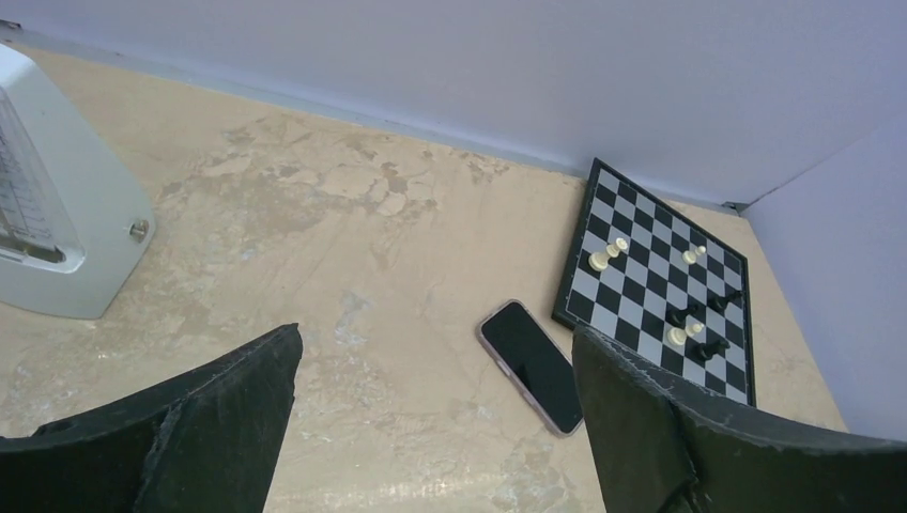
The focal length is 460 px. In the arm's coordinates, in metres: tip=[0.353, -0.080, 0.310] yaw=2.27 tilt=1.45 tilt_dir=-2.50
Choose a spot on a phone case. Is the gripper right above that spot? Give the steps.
Phone case: pixel (495, 357)
Where the gripper would land: (306, 475)
Gap right in the image: about 0.175 m
Gap up in the image: about 0.127 m
Image right, in the arm's axes = (cos(yaw), sin(yaw)) = (cos(2.27), sin(2.27)) = (-0.644, 0.765)
Image up, in the arm's axes = (-sin(yaw), cos(yaw)) = (-0.765, -0.644)
Move = gap right * image right + gap up * image up = 0.175 * (-0.644, 0.765) + 0.127 * (-0.765, -0.644) = (-0.210, 0.052) m
Target = tip + move = (0.353, -0.080) + (-0.210, 0.052) = (0.143, -0.028) m
Length of the move = sqrt((-0.210)^2 + 0.052^2) = 0.216 m
Lined up (within 0.02 m)? 0.216 >= 0.02, so no
